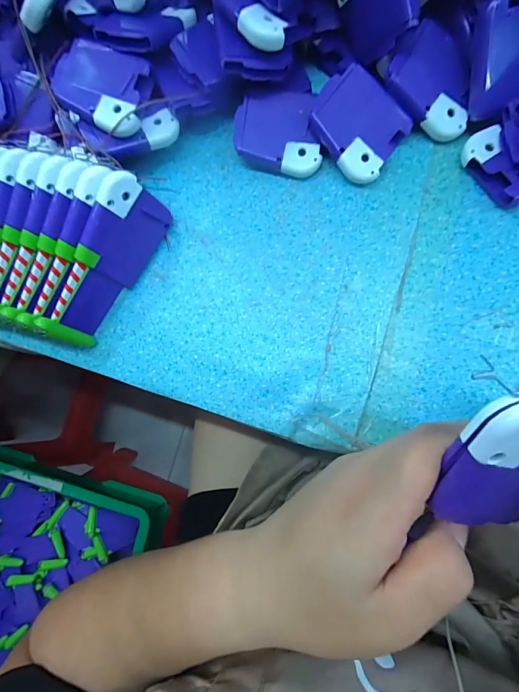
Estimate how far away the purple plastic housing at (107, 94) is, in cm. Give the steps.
Edges: (54, 68), (149, 99)
Actual span ~ 6.7 cm
Span in pixels = sqrt((149 - 54)**2 + (99 - 68)**2) = 100 px
Focal length ~ 350 px
Depth = focal length * actual span / span in pixels = 350 * 6.7 / 100 = 23.4 cm
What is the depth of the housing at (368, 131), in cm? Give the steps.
Edges: (323, 87), (387, 160)
Actual span ~ 6.4 cm
Span in pixels = sqrt((387 - 323)**2 + (160 - 87)**2) = 97 px
Depth = focal length * actual span / span in pixels = 350 * 6.4 / 97 = 23.1 cm
